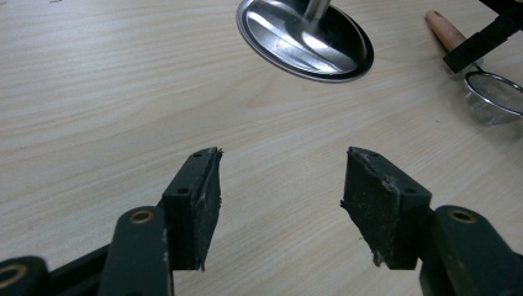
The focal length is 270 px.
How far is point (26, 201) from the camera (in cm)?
13.2
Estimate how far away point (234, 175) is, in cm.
17.0
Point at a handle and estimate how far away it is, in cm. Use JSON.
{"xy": [445, 30], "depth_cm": 34.5}
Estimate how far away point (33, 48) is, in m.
0.181
